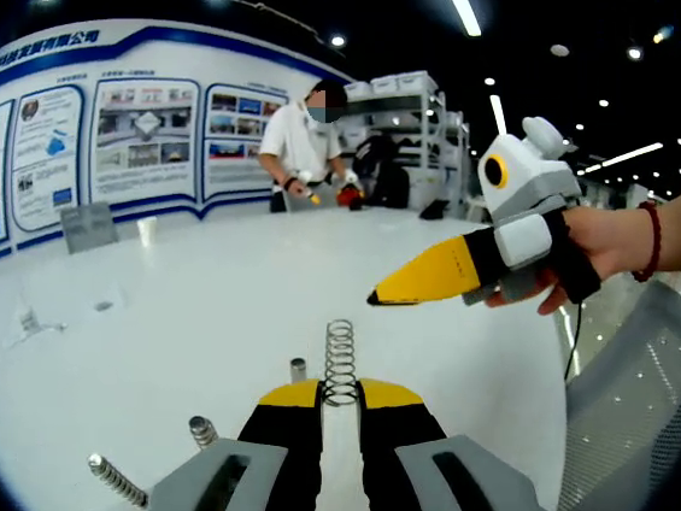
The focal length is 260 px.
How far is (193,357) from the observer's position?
0.234m

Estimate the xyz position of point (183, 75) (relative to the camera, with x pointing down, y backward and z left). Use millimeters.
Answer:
(-1550, -1462, 1318)

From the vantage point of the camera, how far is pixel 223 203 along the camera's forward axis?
219.8 cm

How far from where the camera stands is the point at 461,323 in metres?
0.331

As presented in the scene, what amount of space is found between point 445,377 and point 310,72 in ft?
10.879

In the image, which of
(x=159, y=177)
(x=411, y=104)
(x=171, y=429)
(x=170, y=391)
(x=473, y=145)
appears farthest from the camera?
(x=473, y=145)

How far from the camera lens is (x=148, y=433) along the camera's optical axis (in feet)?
0.413

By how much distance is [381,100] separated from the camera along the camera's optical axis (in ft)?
7.010

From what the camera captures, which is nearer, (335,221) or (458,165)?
(335,221)

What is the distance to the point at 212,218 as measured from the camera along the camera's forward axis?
2.154 meters

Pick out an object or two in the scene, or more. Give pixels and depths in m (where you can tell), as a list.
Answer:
- bare pin (299, 370): 0.167 m
- spring (339, 350)
- wall panels (147, 127): 1.401 m
- sprung pin (203, 429): 0.104 m

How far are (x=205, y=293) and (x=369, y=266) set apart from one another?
33.7 centimetres

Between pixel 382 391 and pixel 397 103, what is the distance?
2.665 metres

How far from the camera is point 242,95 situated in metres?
1.992

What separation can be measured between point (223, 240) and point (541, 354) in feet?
2.690

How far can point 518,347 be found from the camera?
0.263m

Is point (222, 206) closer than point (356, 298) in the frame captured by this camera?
No

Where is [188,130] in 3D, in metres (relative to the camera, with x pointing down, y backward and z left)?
(-1.070, -1.705, 1.280)
